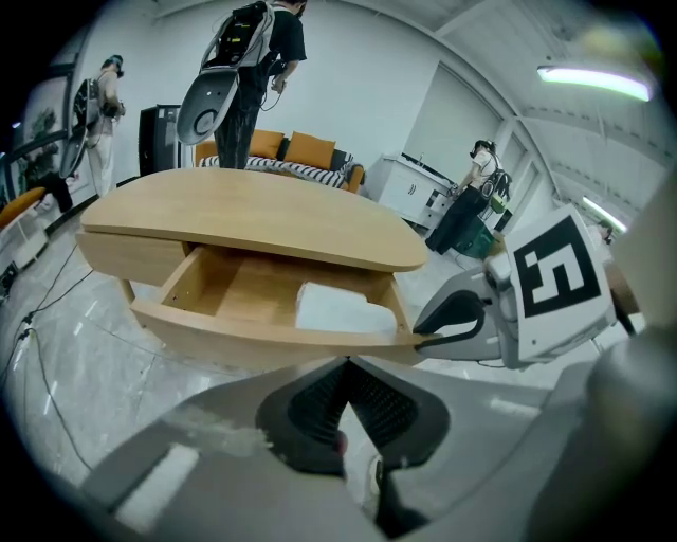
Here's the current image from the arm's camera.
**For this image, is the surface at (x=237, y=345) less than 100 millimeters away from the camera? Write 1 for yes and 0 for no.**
0

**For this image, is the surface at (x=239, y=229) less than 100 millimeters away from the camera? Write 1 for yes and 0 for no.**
0

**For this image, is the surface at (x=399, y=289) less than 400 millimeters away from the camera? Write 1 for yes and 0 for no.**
1

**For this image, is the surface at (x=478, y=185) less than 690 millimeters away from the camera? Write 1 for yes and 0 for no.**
0

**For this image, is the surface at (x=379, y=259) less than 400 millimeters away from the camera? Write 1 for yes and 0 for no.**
1

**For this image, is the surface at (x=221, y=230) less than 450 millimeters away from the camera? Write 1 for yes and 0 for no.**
1

